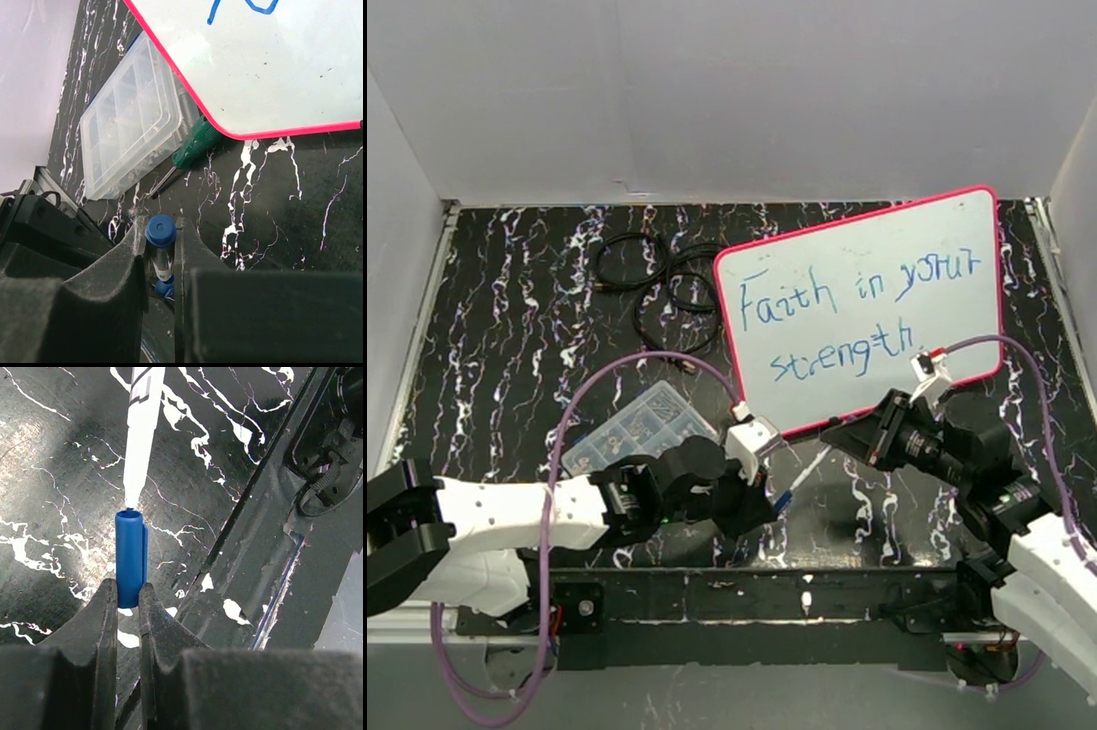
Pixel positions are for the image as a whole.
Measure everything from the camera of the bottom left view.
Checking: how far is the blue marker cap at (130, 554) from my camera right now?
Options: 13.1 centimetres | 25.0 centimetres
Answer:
13.1 centimetres
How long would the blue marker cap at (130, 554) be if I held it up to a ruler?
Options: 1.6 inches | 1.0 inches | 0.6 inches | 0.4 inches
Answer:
1.6 inches
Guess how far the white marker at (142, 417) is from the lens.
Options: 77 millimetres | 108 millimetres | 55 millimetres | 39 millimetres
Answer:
108 millimetres
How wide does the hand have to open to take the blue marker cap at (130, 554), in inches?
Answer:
0.5 inches
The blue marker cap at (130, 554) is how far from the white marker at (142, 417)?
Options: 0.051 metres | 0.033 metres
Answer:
0.051 metres
